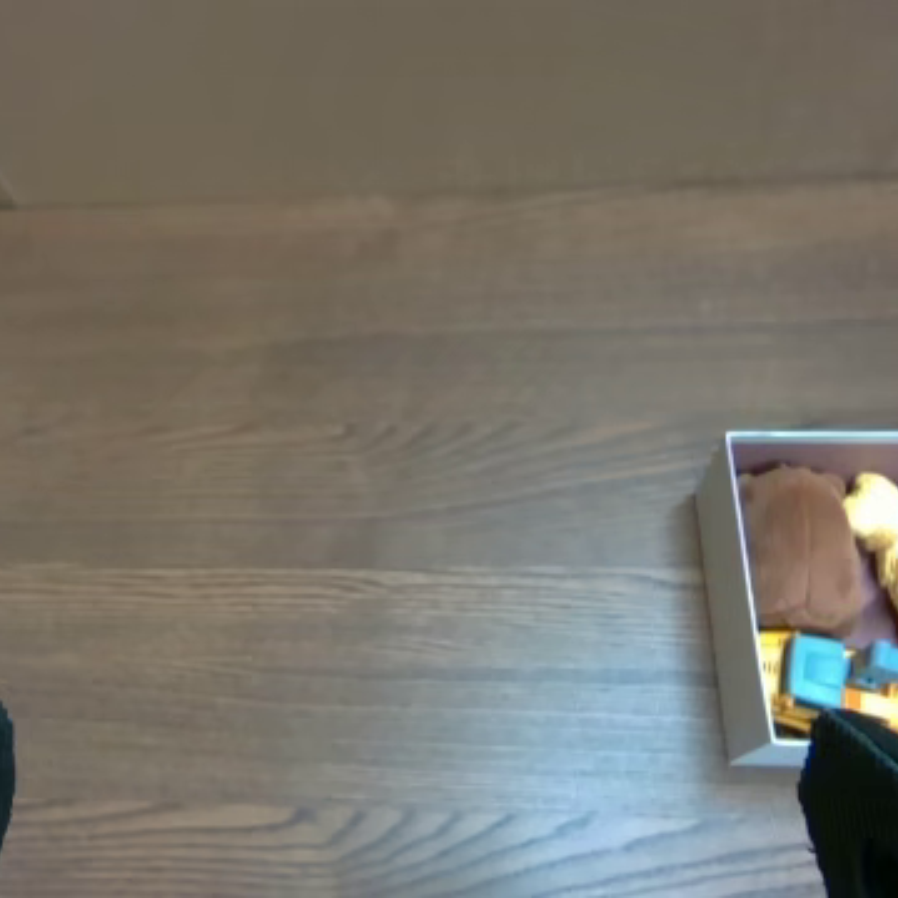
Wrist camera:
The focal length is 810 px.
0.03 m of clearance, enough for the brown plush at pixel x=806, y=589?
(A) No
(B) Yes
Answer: (A) No
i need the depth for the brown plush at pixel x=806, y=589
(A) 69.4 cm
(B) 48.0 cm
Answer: (B) 48.0 cm
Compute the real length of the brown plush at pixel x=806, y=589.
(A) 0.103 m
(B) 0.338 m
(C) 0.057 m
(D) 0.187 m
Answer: (A) 0.103 m
